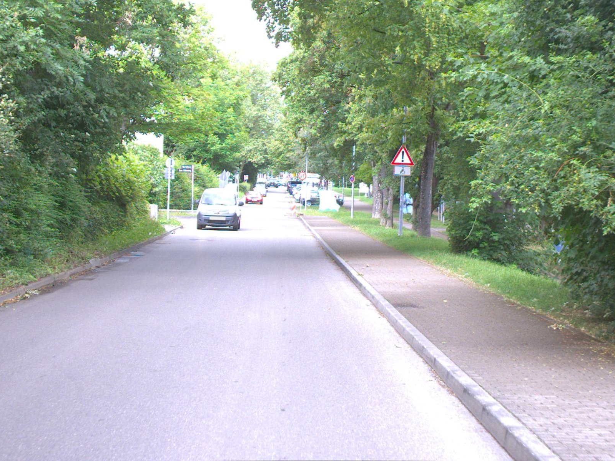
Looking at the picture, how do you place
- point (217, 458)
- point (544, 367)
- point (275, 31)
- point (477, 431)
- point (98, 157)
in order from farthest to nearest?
point (275, 31) → point (98, 157) → point (544, 367) → point (477, 431) → point (217, 458)

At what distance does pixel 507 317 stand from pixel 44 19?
8104 mm

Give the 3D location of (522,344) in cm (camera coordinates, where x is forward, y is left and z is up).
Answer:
(1389, -227, -120)

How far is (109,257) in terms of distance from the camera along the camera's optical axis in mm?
30264

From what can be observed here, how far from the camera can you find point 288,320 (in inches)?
695

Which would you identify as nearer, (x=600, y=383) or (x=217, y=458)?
(x=217, y=458)

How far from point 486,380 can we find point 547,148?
248 cm

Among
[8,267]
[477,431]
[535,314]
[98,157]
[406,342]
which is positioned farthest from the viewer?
[98,157]

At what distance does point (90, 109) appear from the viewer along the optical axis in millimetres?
29030

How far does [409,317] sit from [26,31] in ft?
23.6

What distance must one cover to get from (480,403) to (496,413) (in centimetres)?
75

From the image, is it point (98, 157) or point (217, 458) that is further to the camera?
point (98, 157)

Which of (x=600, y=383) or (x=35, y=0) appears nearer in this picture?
(x=600, y=383)

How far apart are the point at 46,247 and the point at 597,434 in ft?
54.0

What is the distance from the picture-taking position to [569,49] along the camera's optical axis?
45.3 feet

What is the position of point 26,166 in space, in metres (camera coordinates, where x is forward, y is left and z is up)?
(20.22, 4.30, 0.98)

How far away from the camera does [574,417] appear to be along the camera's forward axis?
912 cm

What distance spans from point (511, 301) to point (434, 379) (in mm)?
7998

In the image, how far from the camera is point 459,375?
11365 mm

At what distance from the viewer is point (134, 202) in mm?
41745

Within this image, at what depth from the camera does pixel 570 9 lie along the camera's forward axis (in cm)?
1362

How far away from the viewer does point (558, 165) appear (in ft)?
38.8

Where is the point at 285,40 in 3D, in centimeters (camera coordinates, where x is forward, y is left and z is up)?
(3542, 59, 509)
